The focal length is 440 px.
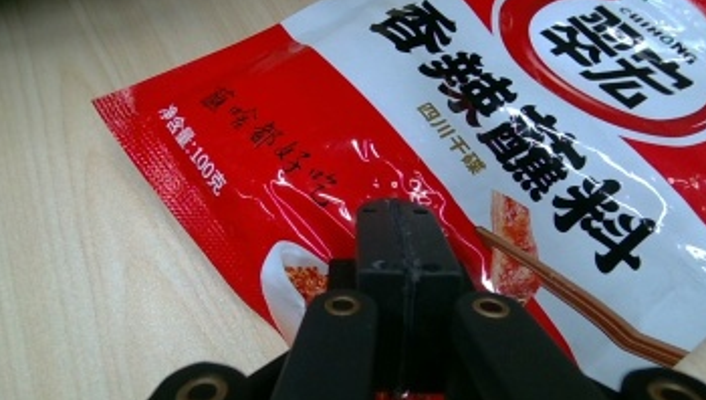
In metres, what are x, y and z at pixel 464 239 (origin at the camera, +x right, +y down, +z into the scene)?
(0.029, 0.010, 0.113)

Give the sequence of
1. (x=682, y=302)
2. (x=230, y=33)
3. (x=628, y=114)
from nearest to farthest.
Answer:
(x=682, y=302) < (x=628, y=114) < (x=230, y=33)

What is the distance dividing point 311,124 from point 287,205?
0.026 metres

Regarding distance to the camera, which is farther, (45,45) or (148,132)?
(45,45)

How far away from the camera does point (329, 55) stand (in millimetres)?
141

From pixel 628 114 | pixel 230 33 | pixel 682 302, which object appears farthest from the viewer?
pixel 230 33

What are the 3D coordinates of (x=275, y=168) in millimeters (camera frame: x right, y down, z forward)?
(-21, -9, 120)

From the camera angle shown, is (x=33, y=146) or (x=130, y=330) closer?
(x=130, y=330)

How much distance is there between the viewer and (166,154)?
128 mm

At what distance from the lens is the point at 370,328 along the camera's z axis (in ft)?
0.205

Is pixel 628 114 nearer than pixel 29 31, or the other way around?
pixel 628 114

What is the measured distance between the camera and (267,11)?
0.171m

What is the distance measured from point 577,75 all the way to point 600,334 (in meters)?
0.082

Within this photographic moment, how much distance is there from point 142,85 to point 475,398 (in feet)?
0.436

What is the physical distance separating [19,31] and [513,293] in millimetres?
208

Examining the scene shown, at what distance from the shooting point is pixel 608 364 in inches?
4.24

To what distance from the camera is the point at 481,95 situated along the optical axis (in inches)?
5.42

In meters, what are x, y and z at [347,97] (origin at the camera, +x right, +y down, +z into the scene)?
(-0.002, -0.030, 0.131)

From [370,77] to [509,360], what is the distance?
98mm

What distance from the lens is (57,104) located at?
159mm

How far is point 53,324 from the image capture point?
126 millimetres

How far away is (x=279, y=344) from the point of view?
0.395 feet

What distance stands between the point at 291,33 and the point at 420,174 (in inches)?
2.98
